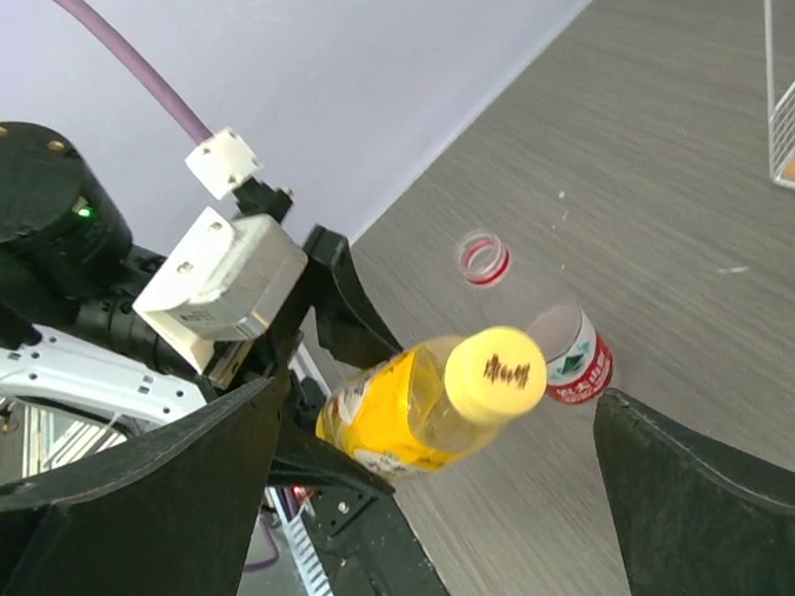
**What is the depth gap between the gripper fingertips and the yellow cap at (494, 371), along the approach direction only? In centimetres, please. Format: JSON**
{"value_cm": 1.6}

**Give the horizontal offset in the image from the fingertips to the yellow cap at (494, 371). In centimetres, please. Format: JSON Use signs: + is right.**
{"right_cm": 1.9}

